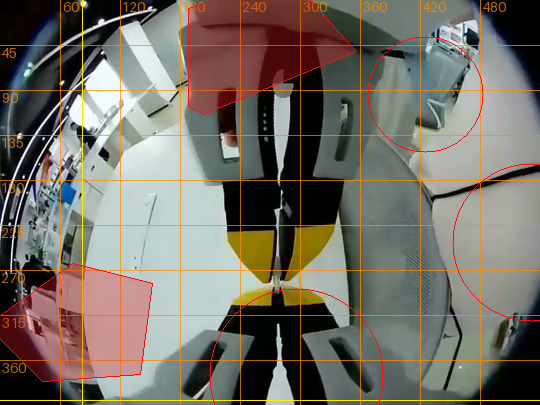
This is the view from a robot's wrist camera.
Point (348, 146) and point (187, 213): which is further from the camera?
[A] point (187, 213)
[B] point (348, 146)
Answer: [A] point (187, 213)
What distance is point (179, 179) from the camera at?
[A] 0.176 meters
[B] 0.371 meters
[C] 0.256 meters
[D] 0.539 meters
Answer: [D] 0.539 meters
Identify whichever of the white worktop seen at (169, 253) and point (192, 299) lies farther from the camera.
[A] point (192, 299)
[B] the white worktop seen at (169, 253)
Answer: [B] the white worktop seen at (169, 253)
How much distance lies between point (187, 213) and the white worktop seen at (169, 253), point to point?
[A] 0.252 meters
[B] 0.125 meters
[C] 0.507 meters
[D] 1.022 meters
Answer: [B] 0.125 meters
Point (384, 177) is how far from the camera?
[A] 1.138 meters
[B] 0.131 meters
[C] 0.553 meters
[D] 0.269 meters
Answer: [D] 0.269 meters
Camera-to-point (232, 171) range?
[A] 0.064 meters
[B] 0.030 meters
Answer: [A] 0.064 meters
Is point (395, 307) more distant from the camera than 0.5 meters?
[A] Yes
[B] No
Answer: [B] No
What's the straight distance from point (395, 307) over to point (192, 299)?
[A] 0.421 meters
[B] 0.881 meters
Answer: [A] 0.421 meters
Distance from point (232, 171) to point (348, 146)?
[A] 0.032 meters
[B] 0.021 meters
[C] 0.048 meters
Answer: [C] 0.048 meters
